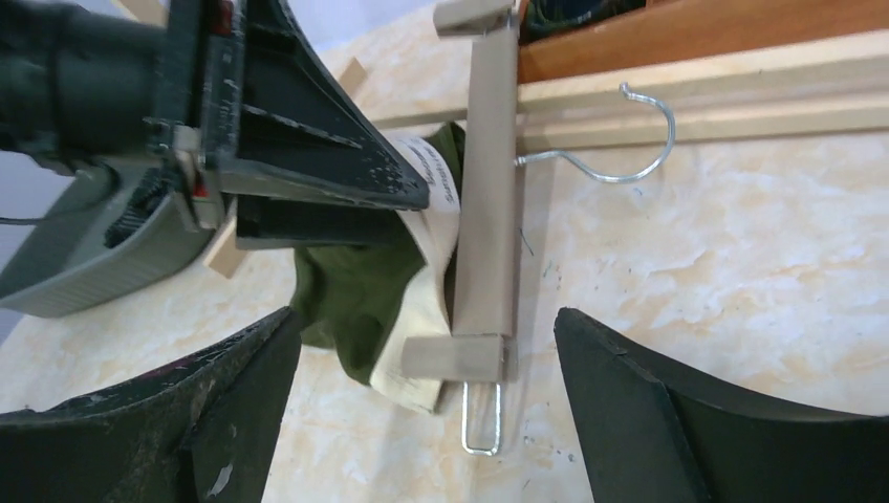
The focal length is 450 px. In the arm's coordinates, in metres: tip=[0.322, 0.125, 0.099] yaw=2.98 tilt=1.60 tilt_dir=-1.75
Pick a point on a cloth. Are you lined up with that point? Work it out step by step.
Cloth: pixel (353, 278)
Spot straight below the gripper: (527, 413)
Offset right in the picture ~ -0.100 m
Offset up in the picture ~ 0.103 m
Picture right, in the arm's axes = (cos(yaw), sin(yaw)) = (cos(2.98), sin(2.98)) = (-0.987, 0.161)
Picture up, in the arm's axes = (-sin(yaw), cos(yaw)) = (-0.161, -0.987)
Move = offset right * picture right + offset up * picture up = -0.100 * (-0.987, 0.161) + 0.103 * (-0.161, -0.987) = (0.082, -0.118) m
Goal = tip + move = (0.322, 0.125) + (0.082, -0.118) = (0.404, 0.007) m
Distance to move = sqrt(0.082**2 + (-0.118)**2) = 0.144 m
Lined up (within 0.02 m)? 0.144 >= 0.02, so no
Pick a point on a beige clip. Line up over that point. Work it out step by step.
Beige clip: pixel (455, 21)
Spot straight below the gripper: (527, 413)
Offset right in the picture ~ 0.017 m (as if seen from straight overhead; perspective puts the point's pixel left of the landing spot)
Offset up in the picture ~ 0.203 m
Picture right, in the arm's axes = (cos(yaw), sin(yaw)) = (cos(2.98), sin(2.98)) = (-0.987, 0.161)
Picture up, in the arm's axes = (-sin(yaw), cos(yaw)) = (-0.161, -0.987)
Move = offset right * picture right + offset up * picture up = 0.017 * (-0.987, 0.161) + 0.203 * (-0.161, -0.987) = (-0.049, -0.198) m
Goal = tip + move = (0.322, 0.125) + (-0.049, -0.198) = (0.273, -0.073) m
Distance to move = sqrt((-0.049)**2 + (-0.198)**2) = 0.204 m
Lined up before the move (within 0.02 m)? 0.204 >= 0.02, so no
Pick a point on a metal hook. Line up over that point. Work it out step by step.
Metal hook: pixel (526, 159)
Spot straight below the gripper: (527, 413)
Offset right in the picture ~ 0.026 m
Offset up in the picture ~ 0.156 m
Picture right, in the arm's axes = (cos(yaw), sin(yaw)) = (cos(2.98), sin(2.98)) = (-0.987, 0.161)
Picture up, in the arm's axes = (-sin(yaw), cos(yaw)) = (-0.161, -0.987)
Move = offset right * picture right + offset up * picture up = 0.026 * (-0.987, 0.161) + 0.156 * (-0.161, -0.987) = (-0.051, -0.150) m
Goal = tip + move = (0.322, 0.125) + (-0.051, -0.150) = (0.271, -0.025) m
Distance to move = sqrt((-0.051)**2 + (-0.150)**2) = 0.158 m
Lined up before the move (within 0.02 m)? 0.158 >= 0.02, so no
